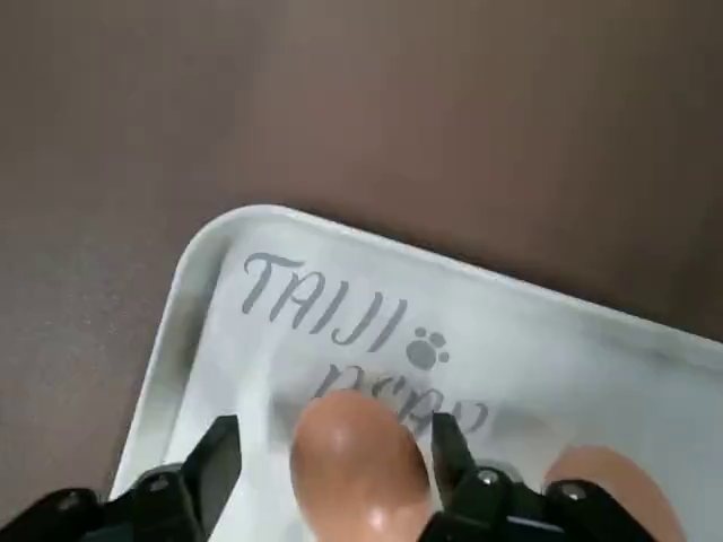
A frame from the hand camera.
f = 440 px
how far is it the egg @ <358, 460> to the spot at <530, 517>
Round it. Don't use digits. Five centimetres
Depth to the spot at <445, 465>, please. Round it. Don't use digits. Twelve centimetres
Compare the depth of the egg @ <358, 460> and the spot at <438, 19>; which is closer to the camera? The egg @ <358, 460>
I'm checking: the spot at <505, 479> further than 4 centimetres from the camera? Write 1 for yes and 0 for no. 1
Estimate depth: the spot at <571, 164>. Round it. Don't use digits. Seventeen centimetres
